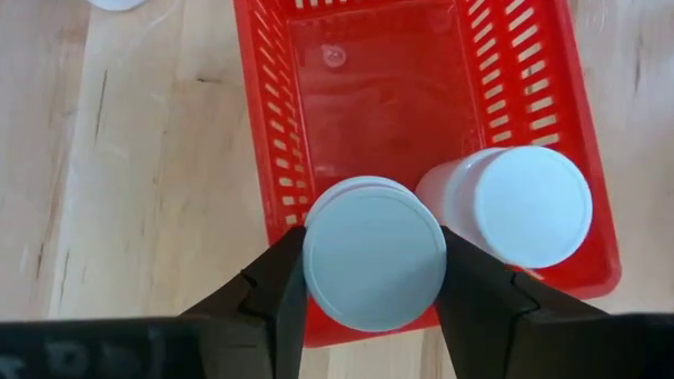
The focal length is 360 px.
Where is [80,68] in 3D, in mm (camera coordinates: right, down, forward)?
(-126, -60, 177)

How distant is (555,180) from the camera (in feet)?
0.341

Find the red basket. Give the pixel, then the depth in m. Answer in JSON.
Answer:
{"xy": [270, 119], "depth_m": 0.130}

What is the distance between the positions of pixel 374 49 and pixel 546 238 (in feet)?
0.391

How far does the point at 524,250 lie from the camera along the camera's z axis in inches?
4.09

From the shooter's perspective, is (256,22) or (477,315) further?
(256,22)

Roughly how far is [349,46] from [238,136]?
7.0 cm

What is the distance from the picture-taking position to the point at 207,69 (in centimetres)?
17.8

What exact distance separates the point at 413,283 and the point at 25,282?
187 millimetres

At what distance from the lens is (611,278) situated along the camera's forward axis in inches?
4.69

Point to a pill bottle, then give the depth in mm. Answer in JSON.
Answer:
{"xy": [375, 255], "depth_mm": 86}

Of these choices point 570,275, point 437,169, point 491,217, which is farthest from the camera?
point 437,169

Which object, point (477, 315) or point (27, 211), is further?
point (27, 211)

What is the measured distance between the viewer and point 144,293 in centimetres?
17.2

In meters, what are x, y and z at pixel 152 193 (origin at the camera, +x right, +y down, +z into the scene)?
(-0.089, 0.002, 0.175)

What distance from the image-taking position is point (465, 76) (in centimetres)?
17.7

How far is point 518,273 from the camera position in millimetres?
75

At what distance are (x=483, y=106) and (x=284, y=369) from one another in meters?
0.150

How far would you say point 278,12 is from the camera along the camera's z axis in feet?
0.550
